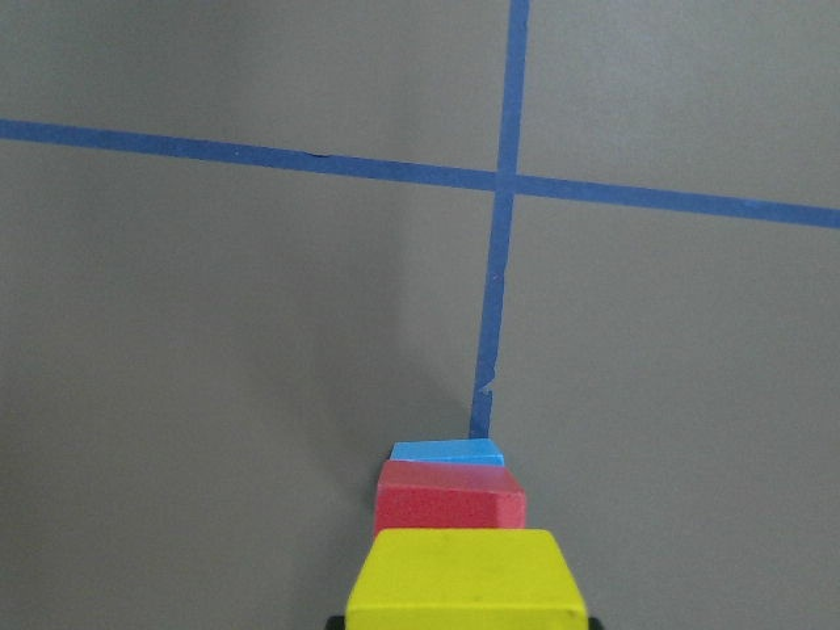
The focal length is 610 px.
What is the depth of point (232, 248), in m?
0.31
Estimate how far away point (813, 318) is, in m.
0.31
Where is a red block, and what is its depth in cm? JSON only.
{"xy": [418, 492], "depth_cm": 21.1}
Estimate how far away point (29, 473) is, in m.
0.30
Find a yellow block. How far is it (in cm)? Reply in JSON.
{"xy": [424, 578], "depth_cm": 15.0}
